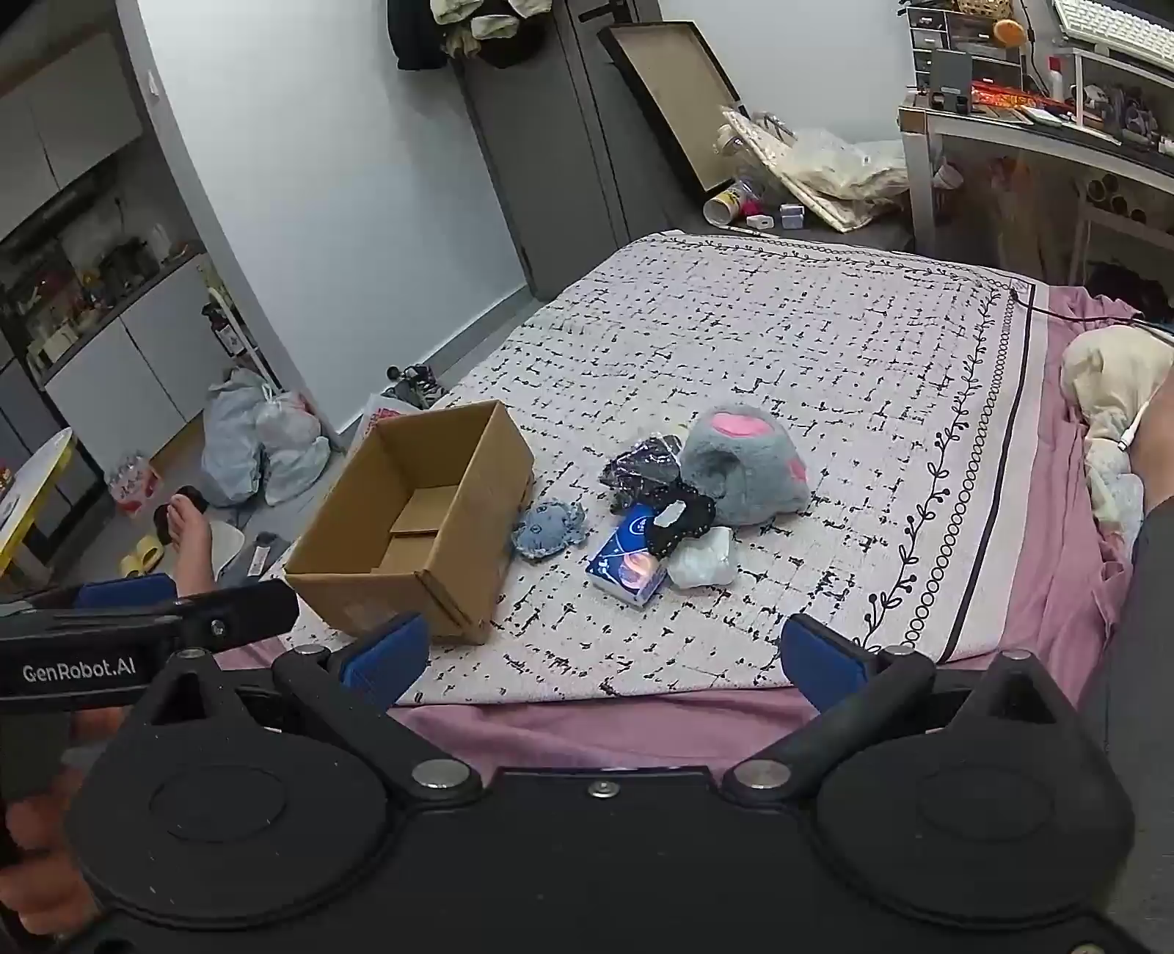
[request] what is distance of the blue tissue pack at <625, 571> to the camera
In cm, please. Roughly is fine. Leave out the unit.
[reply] 39
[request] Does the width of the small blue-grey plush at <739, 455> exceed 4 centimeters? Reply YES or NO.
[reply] YES.
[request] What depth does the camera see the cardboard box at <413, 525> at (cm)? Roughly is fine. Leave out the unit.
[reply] 53
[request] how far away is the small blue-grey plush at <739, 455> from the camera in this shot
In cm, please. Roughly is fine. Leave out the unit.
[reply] 37
